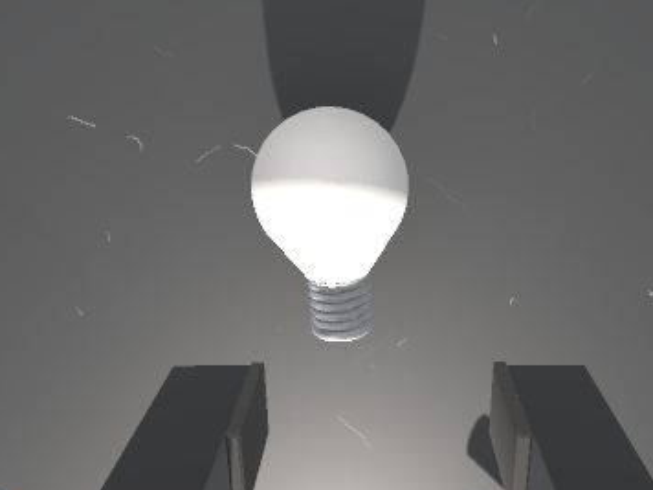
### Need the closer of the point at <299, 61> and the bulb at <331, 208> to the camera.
the bulb at <331, 208>

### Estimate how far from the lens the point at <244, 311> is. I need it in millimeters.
~319 mm

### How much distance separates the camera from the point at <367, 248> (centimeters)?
~25.2 cm

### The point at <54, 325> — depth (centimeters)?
~32.9 cm

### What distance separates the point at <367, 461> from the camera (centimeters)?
~34.3 cm

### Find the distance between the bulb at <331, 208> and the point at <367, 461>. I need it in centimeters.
~16.3 cm

